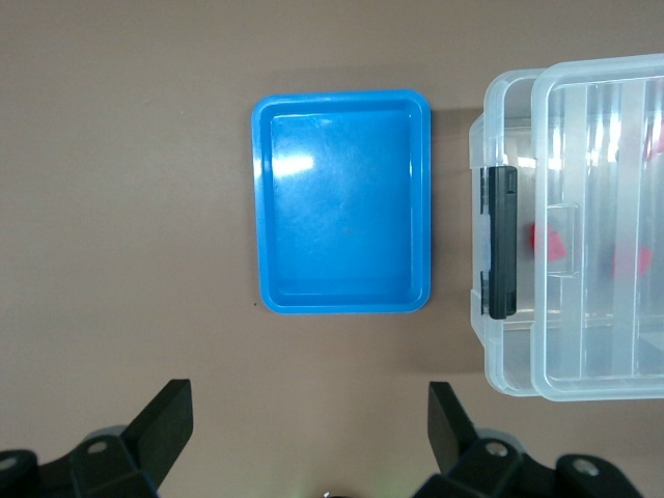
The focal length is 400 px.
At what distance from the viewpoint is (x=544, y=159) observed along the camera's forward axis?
45.7 cm

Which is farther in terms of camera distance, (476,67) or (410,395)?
(410,395)

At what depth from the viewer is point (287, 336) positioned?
2.207 feet

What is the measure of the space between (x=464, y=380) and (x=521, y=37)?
1.781 ft

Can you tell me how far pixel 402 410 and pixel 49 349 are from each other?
620 millimetres

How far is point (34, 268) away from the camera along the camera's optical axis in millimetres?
674

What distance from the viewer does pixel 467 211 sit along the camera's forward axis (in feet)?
2.08

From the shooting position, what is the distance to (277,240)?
0.65m

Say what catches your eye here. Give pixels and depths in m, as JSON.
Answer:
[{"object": "bar", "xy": [502, 244], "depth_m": 0.461}, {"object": "tray", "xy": [266, 206], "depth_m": 0.625}]

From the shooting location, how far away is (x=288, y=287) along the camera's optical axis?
661mm

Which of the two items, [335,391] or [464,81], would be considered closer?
[464,81]

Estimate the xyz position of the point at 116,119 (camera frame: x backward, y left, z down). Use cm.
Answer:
(-63.4, 34.8, -21.3)

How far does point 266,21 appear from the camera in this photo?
605mm

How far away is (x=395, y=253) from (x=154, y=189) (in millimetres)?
403

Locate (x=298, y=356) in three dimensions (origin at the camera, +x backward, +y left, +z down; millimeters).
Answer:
(-677, 62, 173)

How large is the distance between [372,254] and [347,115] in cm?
22.0

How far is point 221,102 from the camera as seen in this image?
624 millimetres
